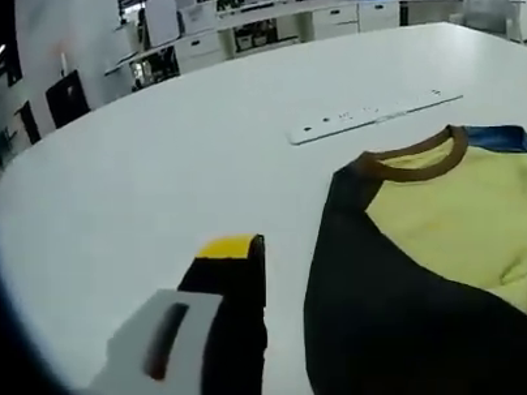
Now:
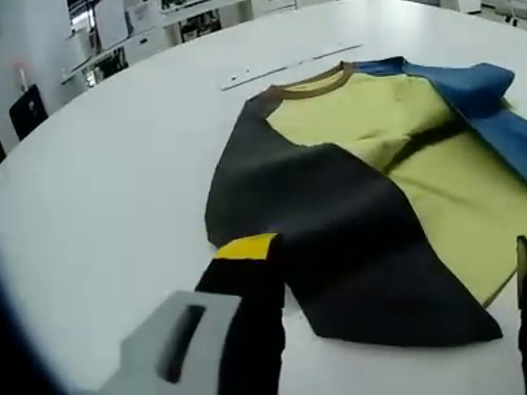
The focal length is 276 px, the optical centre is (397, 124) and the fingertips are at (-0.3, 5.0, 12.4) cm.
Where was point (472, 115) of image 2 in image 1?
out of view
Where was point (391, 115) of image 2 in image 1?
[524, 219]
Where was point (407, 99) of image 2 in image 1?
out of view
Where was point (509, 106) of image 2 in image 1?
out of view
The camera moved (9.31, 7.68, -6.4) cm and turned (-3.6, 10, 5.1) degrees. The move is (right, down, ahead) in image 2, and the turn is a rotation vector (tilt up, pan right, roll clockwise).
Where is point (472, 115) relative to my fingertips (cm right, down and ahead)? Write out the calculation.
In image 1: out of view, so can't triangulate
Estimated depth ≈ 28.1 cm
Right of the camera ≈ 7.9 cm
Down from the camera ≈ -0.9 cm
From the fingertips = (right, down, depth) − fingertips = (7.9, -0.9, 28.1) − (-0.3, 5.0, 12.4) = (8.2, -5.9, 15.7) cm
Would the fingertips close on that exact spot? no
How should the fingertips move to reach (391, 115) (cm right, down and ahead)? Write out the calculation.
In image 1: (524, 219)
Lens distortion: too large to triangulate
Estimated depth ≈ 31.1 cm
Right of the camera = (x − centre x) × depth ÷ focal length = (391 − 397) × 31.1 ÷ 276 = -0.7 cm
Down from the camera = (y − centre y) × depth ÷ focal length = (115 − 124) × 31.1 ÷ 276 = -1.0 cm
From the fingertips = (right, down, depth) − fingertips = (-0.7, -1.0, 31.1) − (-0.3, 5.0, 12.4) = (-0.4, -6.0, 18.7) cm
Would the fingertips close on that exact spot? no
